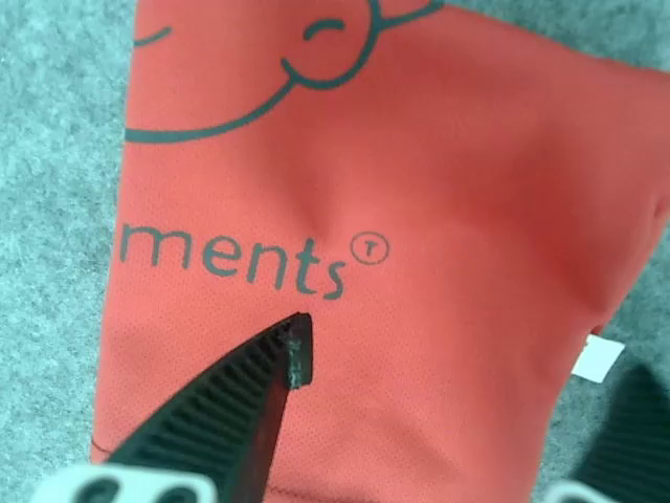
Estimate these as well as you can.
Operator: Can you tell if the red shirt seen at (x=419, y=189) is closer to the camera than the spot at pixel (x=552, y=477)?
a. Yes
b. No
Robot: a.
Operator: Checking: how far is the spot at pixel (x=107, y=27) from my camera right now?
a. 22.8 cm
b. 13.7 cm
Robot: b.
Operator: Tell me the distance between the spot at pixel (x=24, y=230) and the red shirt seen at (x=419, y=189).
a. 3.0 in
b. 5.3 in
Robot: b.
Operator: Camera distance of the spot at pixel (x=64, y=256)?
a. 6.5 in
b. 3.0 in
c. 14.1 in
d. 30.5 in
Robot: a.
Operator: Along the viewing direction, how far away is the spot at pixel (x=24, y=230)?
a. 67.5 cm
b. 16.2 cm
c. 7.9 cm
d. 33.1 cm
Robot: b.
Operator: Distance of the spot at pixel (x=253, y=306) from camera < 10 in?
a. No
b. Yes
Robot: b.
